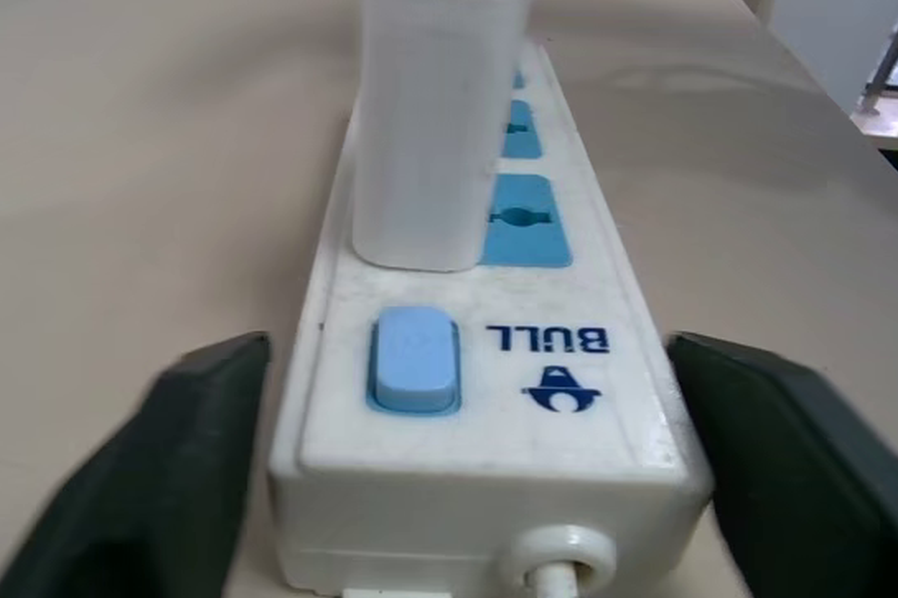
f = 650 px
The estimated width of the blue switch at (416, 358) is 1.3cm.
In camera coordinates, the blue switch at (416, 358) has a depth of 9.2cm.
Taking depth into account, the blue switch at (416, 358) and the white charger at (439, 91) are 3.7cm apart.
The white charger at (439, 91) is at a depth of 8.7cm.
